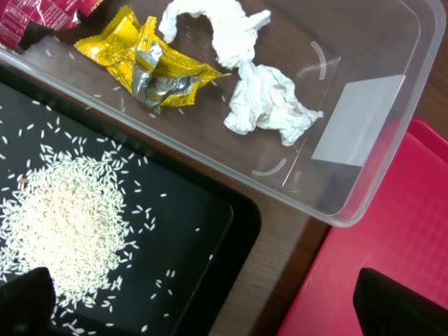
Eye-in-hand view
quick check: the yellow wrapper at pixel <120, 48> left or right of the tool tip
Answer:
left
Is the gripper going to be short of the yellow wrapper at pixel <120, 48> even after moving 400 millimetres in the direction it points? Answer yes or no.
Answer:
no
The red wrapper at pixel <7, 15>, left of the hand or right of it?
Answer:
left
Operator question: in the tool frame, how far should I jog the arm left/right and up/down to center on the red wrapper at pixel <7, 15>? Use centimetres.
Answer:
13.9 centimetres to the left, 7.7 centimetres up
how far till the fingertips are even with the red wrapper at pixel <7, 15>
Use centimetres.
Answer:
16.9 centimetres
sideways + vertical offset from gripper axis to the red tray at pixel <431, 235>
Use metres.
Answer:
0.273 metres to the right, 0.161 metres down
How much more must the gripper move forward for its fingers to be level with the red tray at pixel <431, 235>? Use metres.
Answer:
0.234 metres
